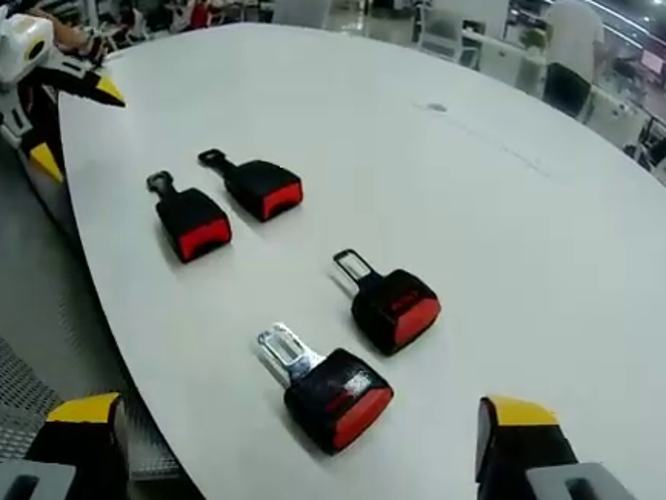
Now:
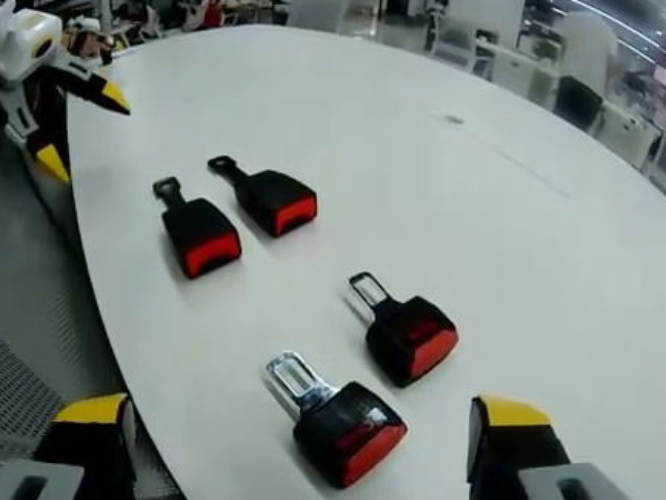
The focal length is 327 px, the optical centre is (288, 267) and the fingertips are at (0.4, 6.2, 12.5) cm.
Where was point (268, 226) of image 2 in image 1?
[256, 211]
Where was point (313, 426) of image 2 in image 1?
[301, 393]
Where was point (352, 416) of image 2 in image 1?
[339, 381]
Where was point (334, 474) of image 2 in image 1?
[324, 438]
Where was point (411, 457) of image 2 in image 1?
[400, 421]
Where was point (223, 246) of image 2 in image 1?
[214, 232]
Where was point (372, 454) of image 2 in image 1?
[361, 418]
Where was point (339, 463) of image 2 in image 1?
[328, 427]
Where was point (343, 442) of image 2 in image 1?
[332, 405]
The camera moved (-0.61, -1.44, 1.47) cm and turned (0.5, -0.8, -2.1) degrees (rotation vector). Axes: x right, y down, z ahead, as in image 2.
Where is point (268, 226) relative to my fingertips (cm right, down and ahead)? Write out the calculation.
Same point in image 1: (256, 211)
Lens distortion: too large to triangulate
Depth by eye ~ 29.9 cm
Right of the camera = (x - centre x) * depth / focal length = (268 - 288) * 29.9 / 327 = -1.8 cm
Down from the camera = (y - centre y) * depth / focal length = (226 - 267) * 29.9 / 327 = -3.7 cm
Offset = (right, down, depth) - fingertips = (-1.8, -3.7, 29.9) - (0.4, 6.2, 12.5) = (-2.2, -9.9, 17.4) cm
Is that point where the fingertips would close? no
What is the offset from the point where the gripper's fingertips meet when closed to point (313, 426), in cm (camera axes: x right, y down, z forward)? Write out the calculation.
Same point in image 1: (301, 393)
Lens distortion: too large to triangulate
Depth by eye ~ 16.5 cm
Right of the camera ~ 1.4 cm
Down from the camera ~ 8.8 cm
Offset = (right, down, depth) - fingertips = (1.4, 8.8, 16.5) - (0.4, 6.2, 12.5) = (1.0, 2.6, 4.0) cm
Is that point where the fingertips would close? no
